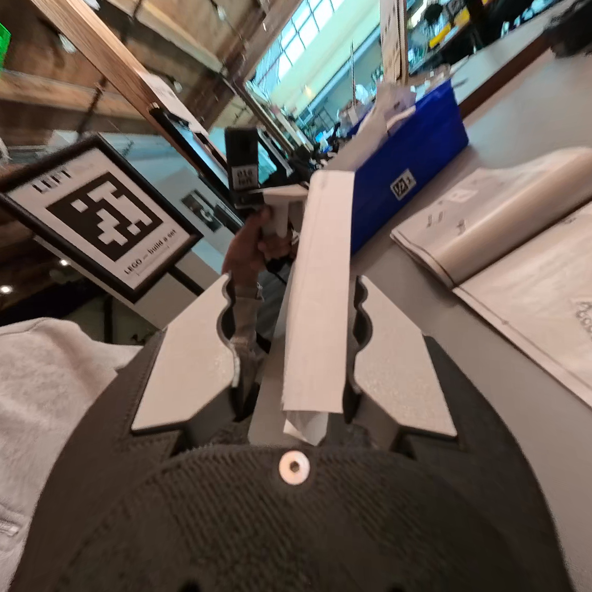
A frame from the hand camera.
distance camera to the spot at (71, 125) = 336 cm
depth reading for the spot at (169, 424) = 6 cm
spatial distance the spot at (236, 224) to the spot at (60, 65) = 294 cm
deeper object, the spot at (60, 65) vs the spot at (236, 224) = the spot at (60, 65)
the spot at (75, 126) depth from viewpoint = 342 cm
